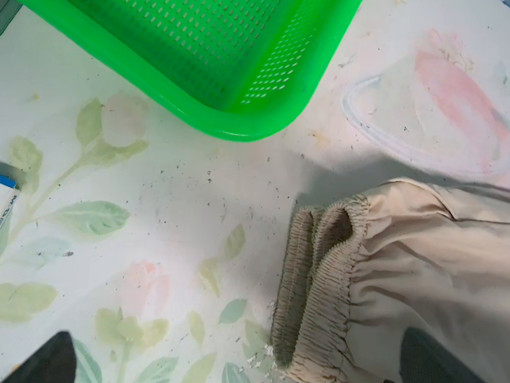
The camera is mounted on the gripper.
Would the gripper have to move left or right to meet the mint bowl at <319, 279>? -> Not in frame
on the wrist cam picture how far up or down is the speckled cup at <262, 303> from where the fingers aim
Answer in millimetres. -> Not visible
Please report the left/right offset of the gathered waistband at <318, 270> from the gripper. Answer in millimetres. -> Right: 69 millimetres
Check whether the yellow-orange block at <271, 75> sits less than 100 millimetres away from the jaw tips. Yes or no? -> Yellow-orange block not found
